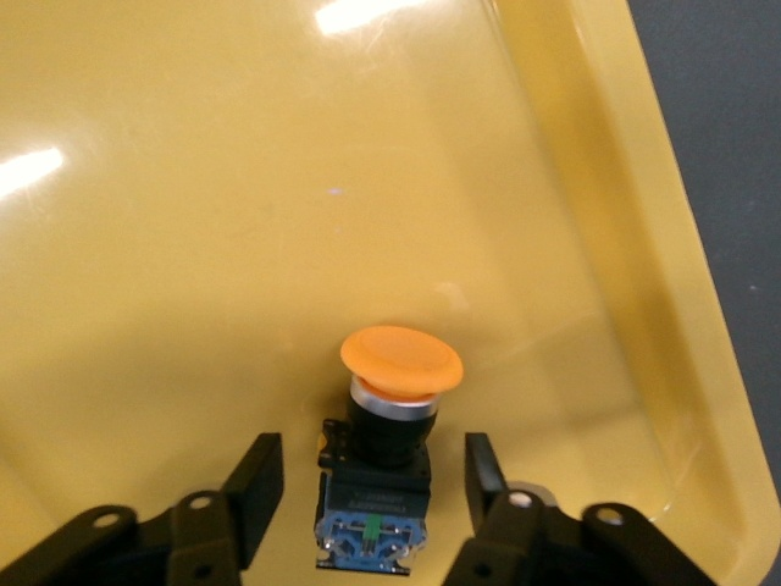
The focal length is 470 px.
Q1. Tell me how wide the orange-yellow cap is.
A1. 3.7 cm

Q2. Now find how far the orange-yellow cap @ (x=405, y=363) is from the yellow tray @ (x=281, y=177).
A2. 7.1 cm

